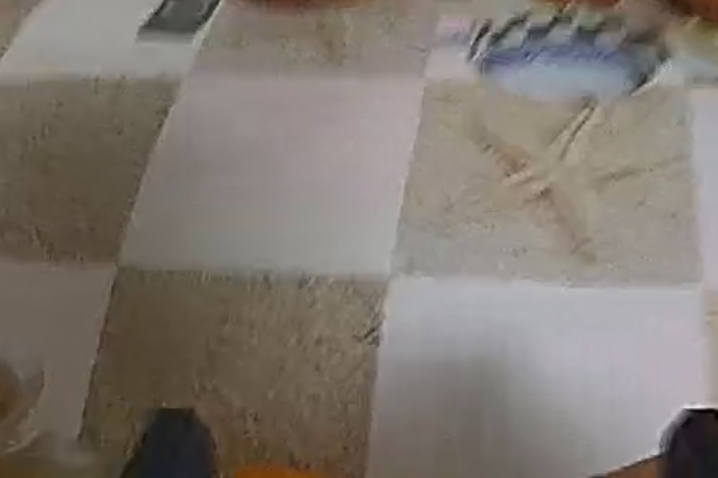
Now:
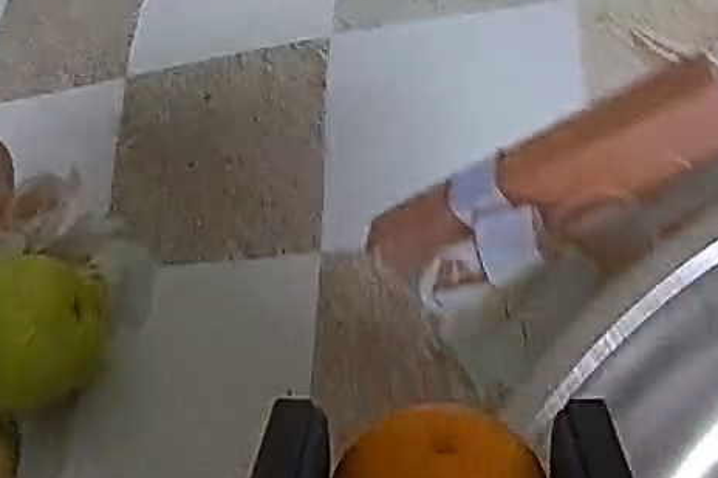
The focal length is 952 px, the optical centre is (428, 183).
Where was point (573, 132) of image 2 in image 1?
hidden
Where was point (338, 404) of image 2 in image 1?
out of view
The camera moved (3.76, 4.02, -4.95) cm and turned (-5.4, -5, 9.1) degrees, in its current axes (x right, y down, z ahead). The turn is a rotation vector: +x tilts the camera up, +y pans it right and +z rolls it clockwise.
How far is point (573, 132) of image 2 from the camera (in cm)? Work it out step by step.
In image 1: hidden, so can't triangulate
Depth by eye: about 22.1 cm
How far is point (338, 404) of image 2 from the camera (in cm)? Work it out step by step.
In image 1: out of view, so can't triangulate
Depth by eye: about 21.0 cm
